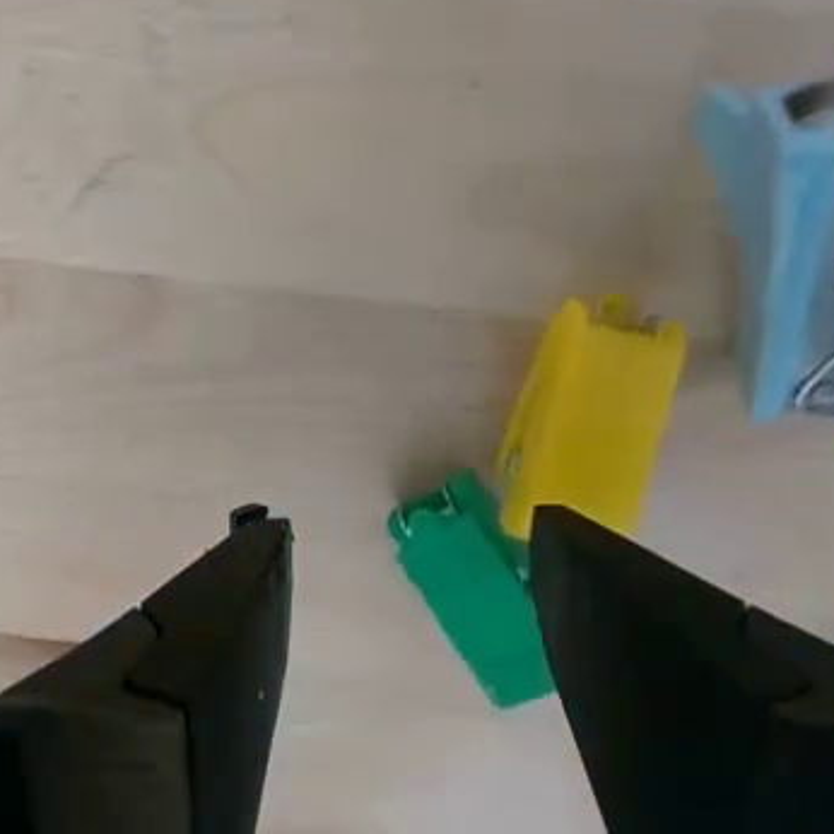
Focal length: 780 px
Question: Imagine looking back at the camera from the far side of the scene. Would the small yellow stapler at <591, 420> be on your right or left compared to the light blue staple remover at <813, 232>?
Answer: Right

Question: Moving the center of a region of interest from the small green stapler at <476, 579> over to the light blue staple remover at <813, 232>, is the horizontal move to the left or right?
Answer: Right

